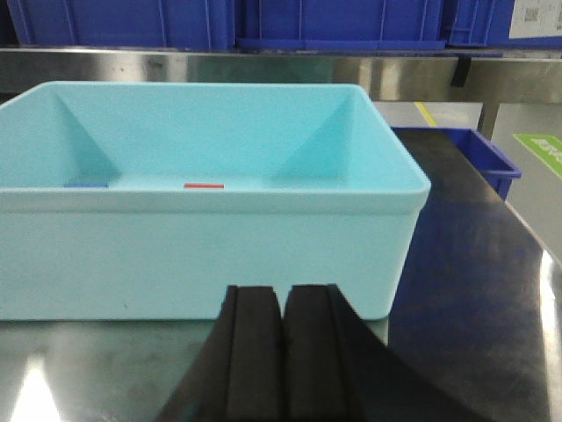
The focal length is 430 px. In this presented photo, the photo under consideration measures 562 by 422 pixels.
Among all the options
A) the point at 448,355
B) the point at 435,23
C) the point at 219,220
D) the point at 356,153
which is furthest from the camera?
the point at 435,23

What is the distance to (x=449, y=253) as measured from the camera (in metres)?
0.37

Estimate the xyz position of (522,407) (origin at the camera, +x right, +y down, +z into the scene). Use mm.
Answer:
(133, 116, 241)

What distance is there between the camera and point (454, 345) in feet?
0.92

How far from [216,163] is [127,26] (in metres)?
0.30

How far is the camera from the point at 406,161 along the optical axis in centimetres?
28.0

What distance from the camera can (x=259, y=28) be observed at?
0.73 metres

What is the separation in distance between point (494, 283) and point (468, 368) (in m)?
0.10

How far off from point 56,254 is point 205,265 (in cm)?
8.8

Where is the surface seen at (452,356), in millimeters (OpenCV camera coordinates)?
(107, 100, 273)

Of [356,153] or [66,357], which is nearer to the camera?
[66,357]

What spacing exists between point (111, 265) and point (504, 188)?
826mm

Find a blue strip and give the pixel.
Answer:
(84, 185)

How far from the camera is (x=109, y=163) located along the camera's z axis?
0.47 metres

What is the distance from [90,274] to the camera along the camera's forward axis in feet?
0.89

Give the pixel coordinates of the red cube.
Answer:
[204, 185]

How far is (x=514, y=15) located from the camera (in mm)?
689

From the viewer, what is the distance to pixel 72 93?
441mm

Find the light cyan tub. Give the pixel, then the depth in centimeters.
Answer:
[212, 255], 26.3 centimeters

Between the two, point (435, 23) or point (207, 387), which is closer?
point (207, 387)
